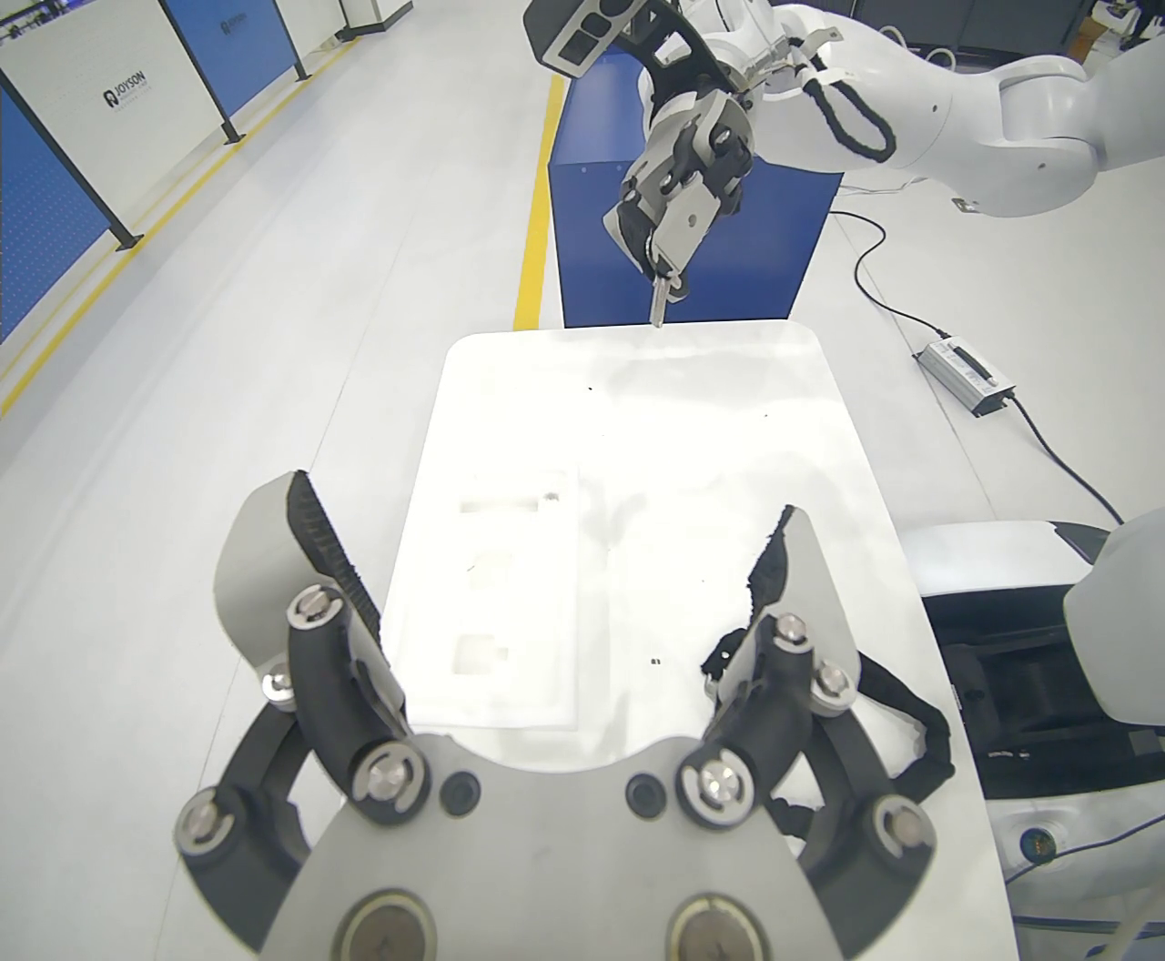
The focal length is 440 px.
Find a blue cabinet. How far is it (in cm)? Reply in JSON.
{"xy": [698, 274], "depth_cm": 70.4}
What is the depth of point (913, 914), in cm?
31.5
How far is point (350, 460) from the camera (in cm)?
140.6
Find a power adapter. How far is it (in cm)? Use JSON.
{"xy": [966, 376], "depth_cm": 126.6}
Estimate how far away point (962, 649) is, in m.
0.71
